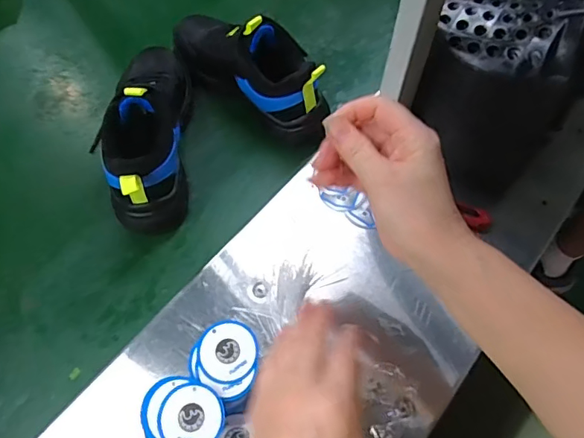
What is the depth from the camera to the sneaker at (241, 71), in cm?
58.7
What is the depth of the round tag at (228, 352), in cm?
41.0
